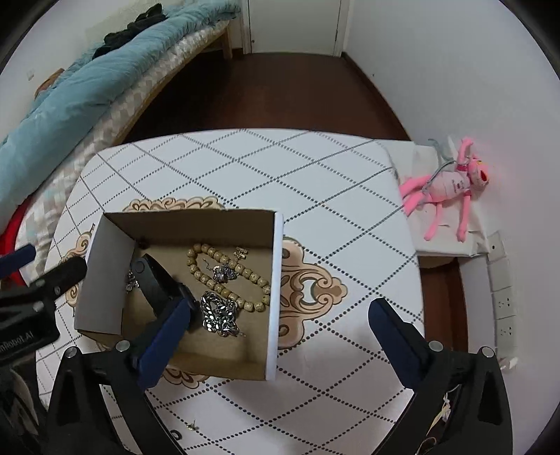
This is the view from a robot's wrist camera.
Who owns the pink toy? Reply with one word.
Unknown
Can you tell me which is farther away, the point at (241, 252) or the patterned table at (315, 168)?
Looks like the patterned table.
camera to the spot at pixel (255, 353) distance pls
16.8 centimeters, roughly.
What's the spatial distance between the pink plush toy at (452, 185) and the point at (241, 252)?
About 63.2 centimeters, straight-line.
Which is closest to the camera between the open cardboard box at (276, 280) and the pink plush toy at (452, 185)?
It looks like the open cardboard box is nearer.
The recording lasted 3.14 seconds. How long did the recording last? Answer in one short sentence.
The recording lasted 3.14 seconds.
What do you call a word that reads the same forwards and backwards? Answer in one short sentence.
It is called a palindrome.
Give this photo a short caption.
Open box of jewelry on a table
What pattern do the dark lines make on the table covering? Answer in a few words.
A diamond grid
